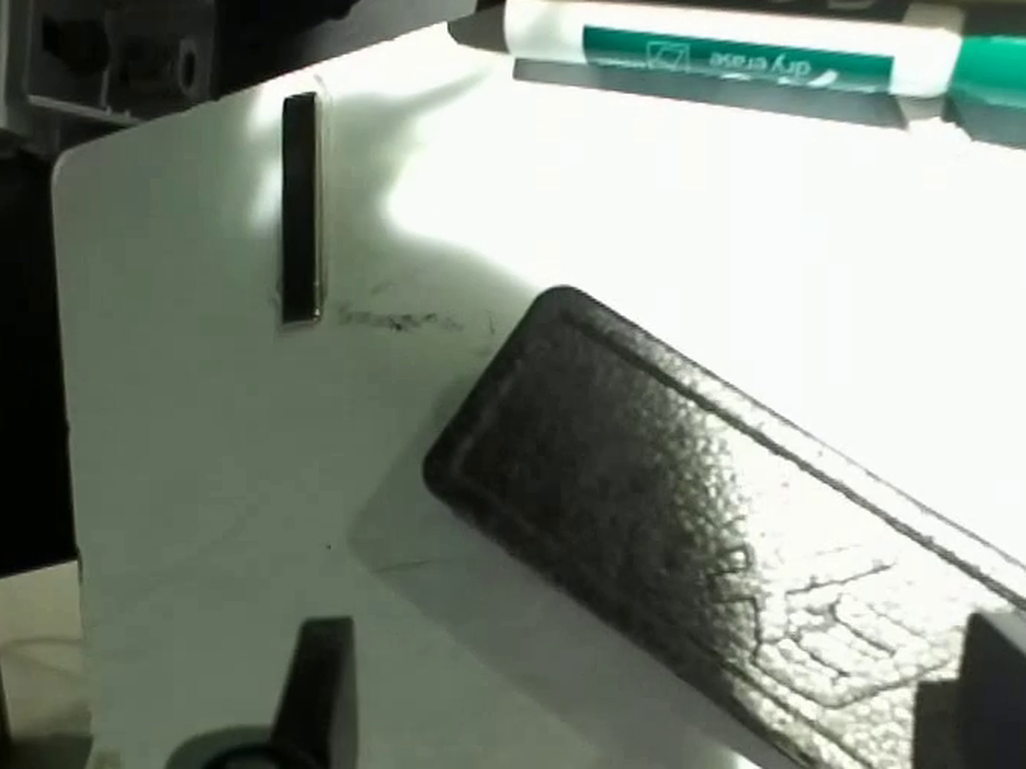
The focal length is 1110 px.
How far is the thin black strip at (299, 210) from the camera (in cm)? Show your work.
True size ≈ 5.6 cm
Endpoints: (299, 94), (299, 322)
Apparent size = 322 − 94 = 228 px
Depth = focal length × true size / apparent size = 1110 × 5.6 / 228 = 27.3 cm
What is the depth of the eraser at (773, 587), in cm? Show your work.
True size ≈ 5.0 cm
Endpoints: (701, 692), (857, 465)
Apparent size = √((857 − 701)² + (692 − 465)²) = 275 px
Depth = focal length × true size / apparent size = 1110 × 5.0 / 275 = 20.2 cm
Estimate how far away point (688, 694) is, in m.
0.230
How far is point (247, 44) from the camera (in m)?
0.298
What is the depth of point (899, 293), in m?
0.226
